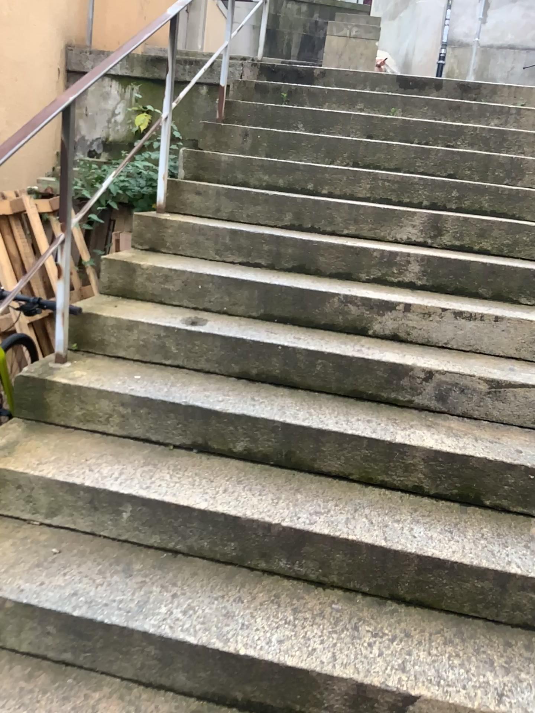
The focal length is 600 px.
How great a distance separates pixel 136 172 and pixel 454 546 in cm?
299

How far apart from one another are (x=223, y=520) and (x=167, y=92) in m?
2.43

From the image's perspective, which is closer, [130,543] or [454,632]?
[454,632]

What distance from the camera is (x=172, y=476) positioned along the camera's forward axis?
1.84 metres

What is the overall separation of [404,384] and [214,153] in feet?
6.27

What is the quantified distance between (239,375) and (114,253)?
878mm

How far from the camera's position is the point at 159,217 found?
115 inches

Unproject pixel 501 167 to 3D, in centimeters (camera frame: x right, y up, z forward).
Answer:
(133, 103, 340)

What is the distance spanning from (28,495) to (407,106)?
3346mm

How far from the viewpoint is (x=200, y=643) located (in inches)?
56.6

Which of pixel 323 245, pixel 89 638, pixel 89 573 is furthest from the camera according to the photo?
pixel 323 245

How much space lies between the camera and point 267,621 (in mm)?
1521

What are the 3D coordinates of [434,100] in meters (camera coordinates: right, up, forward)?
(1.11, 1.64, 3.95)

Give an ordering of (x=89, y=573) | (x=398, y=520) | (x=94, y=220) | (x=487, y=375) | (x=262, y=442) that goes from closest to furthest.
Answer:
(x=89, y=573) < (x=398, y=520) < (x=262, y=442) < (x=487, y=375) < (x=94, y=220)

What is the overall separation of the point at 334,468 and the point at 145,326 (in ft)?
2.94

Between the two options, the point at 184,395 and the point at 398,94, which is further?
the point at 398,94

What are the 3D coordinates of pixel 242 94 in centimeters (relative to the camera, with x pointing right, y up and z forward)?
(-16, 170, 400)

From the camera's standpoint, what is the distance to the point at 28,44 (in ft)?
13.1

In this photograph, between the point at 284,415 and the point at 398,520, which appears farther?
the point at 284,415

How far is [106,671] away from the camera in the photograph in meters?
1.50

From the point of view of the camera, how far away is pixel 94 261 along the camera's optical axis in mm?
2652

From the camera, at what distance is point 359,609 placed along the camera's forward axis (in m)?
1.60

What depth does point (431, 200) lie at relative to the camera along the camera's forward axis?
312 cm
